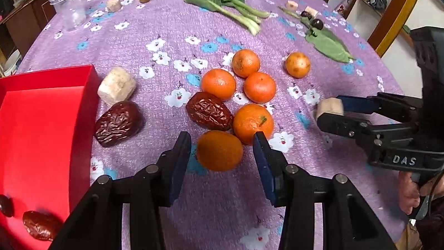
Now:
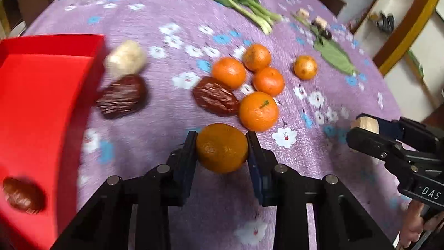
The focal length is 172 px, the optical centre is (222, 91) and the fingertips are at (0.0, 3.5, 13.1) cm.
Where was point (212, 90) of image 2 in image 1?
[204, 106]
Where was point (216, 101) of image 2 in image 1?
[208, 117]
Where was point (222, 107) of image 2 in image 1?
[215, 123]
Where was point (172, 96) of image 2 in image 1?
[165, 116]
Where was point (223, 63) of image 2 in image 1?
[212, 74]
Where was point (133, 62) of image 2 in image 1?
[123, 89]
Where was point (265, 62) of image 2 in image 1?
[254, 67]
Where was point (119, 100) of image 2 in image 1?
[115, 129]
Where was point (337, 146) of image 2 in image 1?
[336, 142]
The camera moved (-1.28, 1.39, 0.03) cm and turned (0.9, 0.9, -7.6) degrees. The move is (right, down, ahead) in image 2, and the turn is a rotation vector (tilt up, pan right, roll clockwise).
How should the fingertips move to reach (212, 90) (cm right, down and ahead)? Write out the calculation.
Match in image 1: (204, 106)
Lens distortion: small
With the camera's turn undone = (204, 106) rotated by (-0.9, -0.9, 7.6) degrees = (199, 106)
Disparity in y = 106 - 90 = 16 px
Pixels from centre = 106 - 91 = 15 px
Depth = (focal length × move down - pixels from centre × move ahead) / disparity = (172 × 1.39 - 15 × 0.03) / 16 = (239.08 - 0.45) / 16 = 238.63 / 16 = 14.9 cm
Right of the camera = (x - centre x) × depth / focal length = (212 - 222) × 14.9 / 172 = -0.9 cm
Down from the camera = (y - centre y) × depth / focal length = (90 - 91) × 14.9 / 172 = -0.1 cm
Offset = (right, down, depth) - fingertips = (-0.9, -0.1, 14.9) - (0.0, 3.5, 13.1) = (-0.9, -3.6, 1.8) cm
Between the fingers? no
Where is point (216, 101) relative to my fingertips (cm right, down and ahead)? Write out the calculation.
Match in image 1: (208, 117)
Lens distortion: small
With the camera's turn undone = (208, 117) rotated by (-0.9, -0.9, 7.6) degrees = (202, 118)
Disparity in y = 118 - 101 = 17 px
Pixels from centre = 118 - 91 = 27 px
Depth = (focal length × move down - pixels from centre × move ahead) / disparity = (172 × 1.39 - 27 × 0.03) / 17 = (239.08 - 0.81) / 17 = 238.27 / 17 = 14.0 cm
Right of the camera = (x - centre x) × depth / focal length = (216 - 222) × 14.0 / 172 = -0.5 cm
Down from the camera = (y - centre y) × depth / focal length = (101 - 91) × 14.0 / 172 = 0.8 cm
Offset = (right, down, depth) - fingertips = (-0.5, 0.8, 14.0) - (0.0, 3.5, 13.1) = (-0.5, -2.7, 0.9) cm
Between the fingers? no
